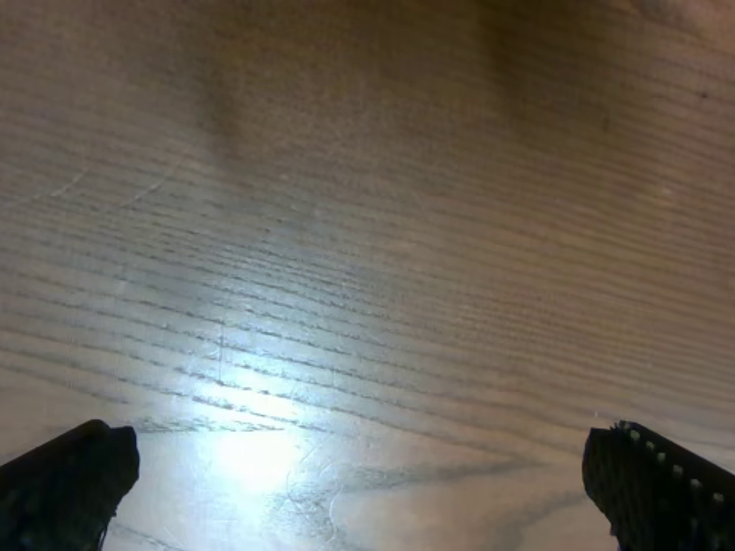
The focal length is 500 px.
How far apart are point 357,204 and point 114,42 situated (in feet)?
0.298

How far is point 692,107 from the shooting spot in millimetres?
182

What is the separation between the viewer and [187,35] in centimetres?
15.2

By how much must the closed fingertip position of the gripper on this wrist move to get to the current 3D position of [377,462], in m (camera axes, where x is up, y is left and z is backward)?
(-0.046, -0.006, -0.117)

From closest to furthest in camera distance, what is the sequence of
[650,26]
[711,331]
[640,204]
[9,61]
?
1. [9,61]
2. [650,26]
3. [640,204]
4. [711,331]

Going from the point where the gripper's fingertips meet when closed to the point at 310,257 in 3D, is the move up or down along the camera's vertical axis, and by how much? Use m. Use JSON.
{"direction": "up", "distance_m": 0.040}

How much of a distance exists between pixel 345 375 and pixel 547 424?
0.094 metres

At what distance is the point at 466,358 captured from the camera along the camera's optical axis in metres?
0.202

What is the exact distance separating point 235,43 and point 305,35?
0.022 metres

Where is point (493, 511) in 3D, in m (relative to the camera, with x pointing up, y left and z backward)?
(-0.110, -0.059, -0.230)

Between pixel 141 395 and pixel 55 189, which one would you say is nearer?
pixel 55 189

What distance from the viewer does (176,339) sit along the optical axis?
0.182m

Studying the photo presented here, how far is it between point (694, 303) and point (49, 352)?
10.05 inches

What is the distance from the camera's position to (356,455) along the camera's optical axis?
0.688 feet

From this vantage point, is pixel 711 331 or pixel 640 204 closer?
pixel 640 204

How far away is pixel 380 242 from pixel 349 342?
1.61 inches

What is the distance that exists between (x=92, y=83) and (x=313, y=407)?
0.138 metres

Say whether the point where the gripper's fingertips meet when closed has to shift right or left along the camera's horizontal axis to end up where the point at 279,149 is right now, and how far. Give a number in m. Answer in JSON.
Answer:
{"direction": "left", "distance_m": 0.028}

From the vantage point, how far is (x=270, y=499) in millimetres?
211

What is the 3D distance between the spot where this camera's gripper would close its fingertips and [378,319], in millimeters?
98

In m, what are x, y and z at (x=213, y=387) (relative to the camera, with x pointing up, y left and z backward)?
(-0.043, 0.059, -0.191)

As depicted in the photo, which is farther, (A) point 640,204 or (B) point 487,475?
(B) point 487,475

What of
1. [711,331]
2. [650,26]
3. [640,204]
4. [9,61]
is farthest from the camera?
[711,331]

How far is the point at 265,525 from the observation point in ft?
0.705

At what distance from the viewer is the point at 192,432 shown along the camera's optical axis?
196 mm

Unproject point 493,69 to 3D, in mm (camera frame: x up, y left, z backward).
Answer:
(70, -43, -168)

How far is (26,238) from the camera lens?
164 millimetres
